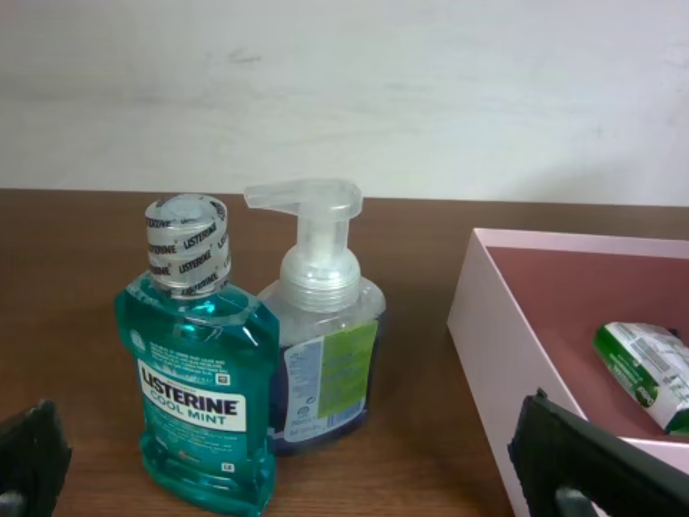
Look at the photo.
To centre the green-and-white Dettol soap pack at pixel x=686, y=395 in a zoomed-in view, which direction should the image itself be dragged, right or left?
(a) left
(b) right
(a) left

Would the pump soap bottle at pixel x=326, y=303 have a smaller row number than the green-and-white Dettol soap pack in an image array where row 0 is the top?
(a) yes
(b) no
(a) yes

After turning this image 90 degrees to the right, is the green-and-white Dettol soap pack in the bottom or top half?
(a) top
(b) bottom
(b) bottom

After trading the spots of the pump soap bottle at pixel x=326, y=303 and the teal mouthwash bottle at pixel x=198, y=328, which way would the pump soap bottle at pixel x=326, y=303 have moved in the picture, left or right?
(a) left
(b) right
(a) left

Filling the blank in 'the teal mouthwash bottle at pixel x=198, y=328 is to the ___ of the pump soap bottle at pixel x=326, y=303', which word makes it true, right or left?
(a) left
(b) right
(a) left

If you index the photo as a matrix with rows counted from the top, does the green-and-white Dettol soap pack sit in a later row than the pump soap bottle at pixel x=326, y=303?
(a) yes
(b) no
(a) yes

